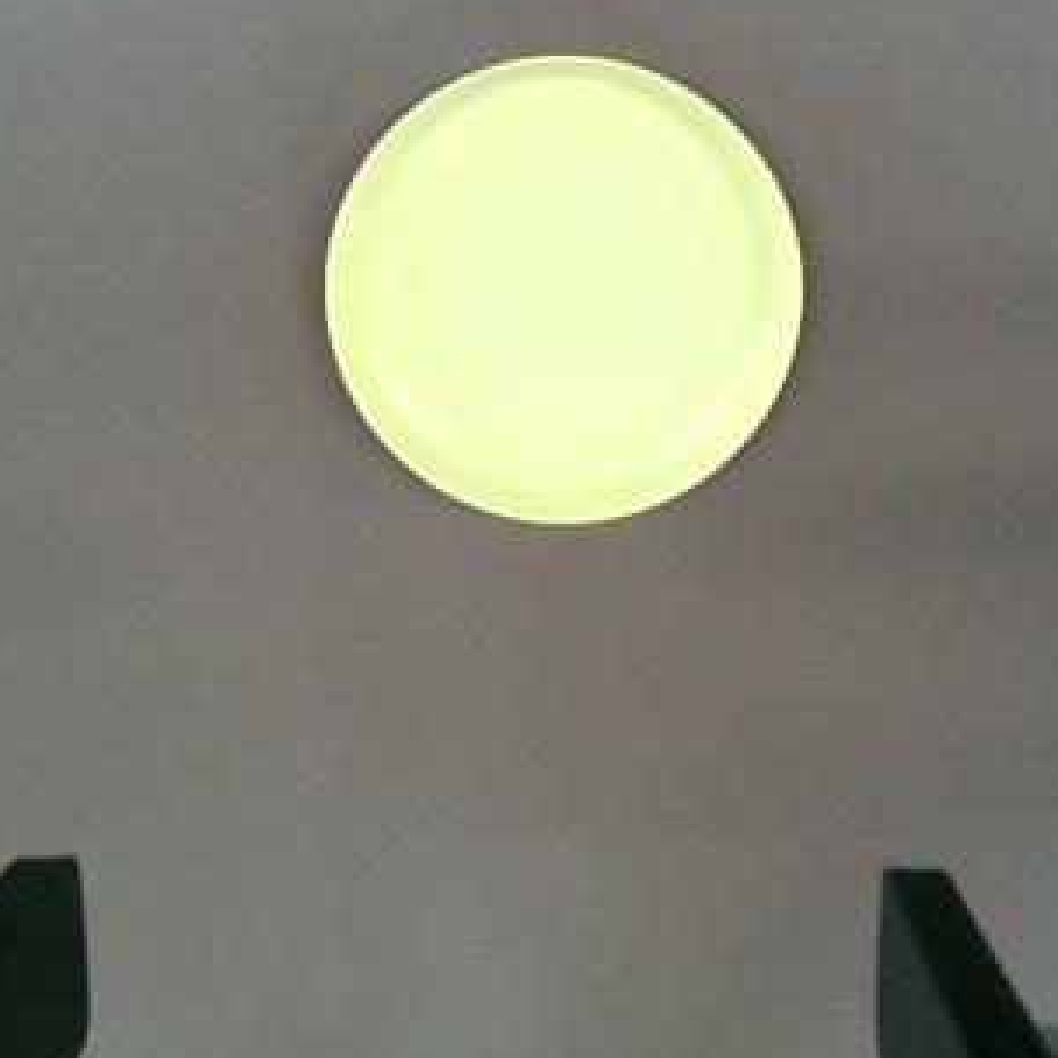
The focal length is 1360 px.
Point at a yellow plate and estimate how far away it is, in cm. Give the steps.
Location: (563, 249)
Endpoints: (326, 289), (801, 289)
Span in the image = 801 - 326 = 475 px
Real span ≈ 18.6 cm
Distance = focal length * real span / span in the image = 1360 * 18.6 / 475 = 53.3 cm
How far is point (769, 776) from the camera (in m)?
0.60
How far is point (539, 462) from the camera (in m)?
0.56
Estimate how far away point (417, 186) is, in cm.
52.7
